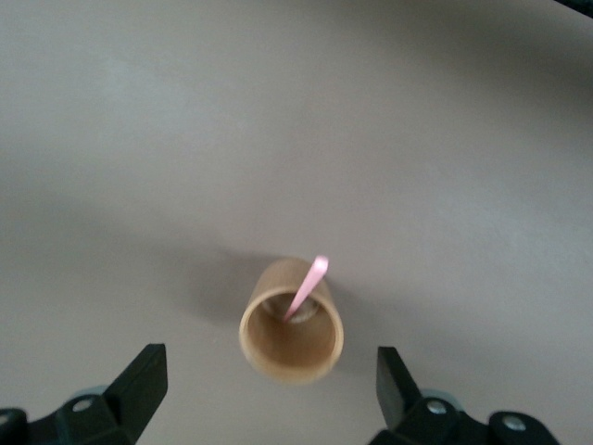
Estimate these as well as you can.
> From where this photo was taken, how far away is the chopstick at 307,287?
About 24.1 centimetres
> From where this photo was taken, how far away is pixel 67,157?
About 39.0 centimetres
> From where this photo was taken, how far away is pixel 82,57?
About 38.0 centimetres
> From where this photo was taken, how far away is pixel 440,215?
About 40.4 centimetres
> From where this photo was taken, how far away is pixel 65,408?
About 10.3 centimetres
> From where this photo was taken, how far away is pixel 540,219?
About 40.7 centimetres
